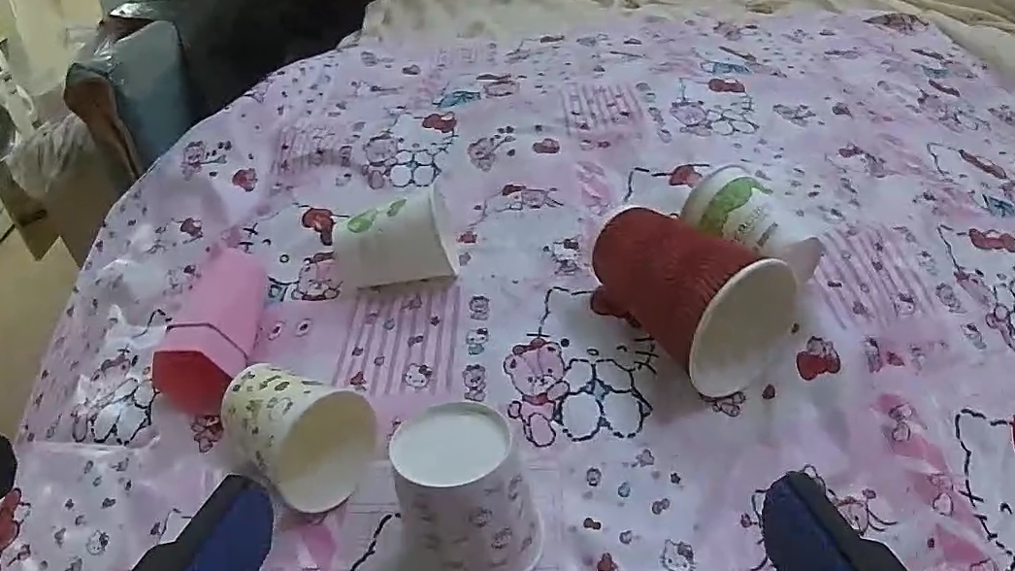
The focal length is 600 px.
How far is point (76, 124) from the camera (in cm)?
72.7
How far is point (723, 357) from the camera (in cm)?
32.2
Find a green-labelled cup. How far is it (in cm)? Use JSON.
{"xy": [745, 214], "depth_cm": 35.9}
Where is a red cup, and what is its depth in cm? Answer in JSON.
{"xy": [687, 296], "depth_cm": 31.0}
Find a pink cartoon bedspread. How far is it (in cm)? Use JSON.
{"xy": [930, 442], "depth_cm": 26.5}
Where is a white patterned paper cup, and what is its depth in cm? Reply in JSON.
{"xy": [469, 510], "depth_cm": 23.1}
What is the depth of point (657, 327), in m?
0.339
